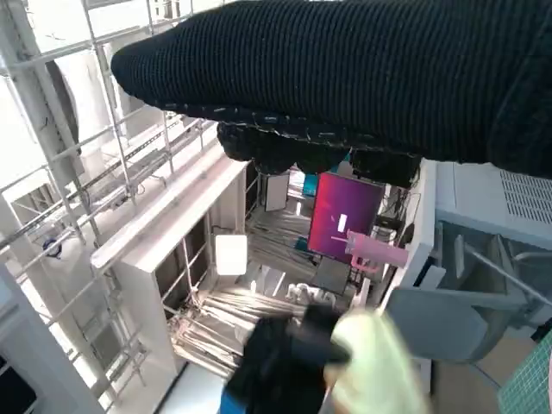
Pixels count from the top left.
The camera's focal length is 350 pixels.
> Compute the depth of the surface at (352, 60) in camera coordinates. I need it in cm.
Roughly 7.2cm.
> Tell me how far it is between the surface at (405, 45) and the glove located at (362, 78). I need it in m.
approx 0.010m
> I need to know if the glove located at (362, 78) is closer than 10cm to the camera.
yes
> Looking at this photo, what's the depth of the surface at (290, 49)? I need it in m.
Maybe 0.075m.
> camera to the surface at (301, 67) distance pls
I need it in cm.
Somewhere near 7.5cm.
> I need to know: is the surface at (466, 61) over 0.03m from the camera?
yes
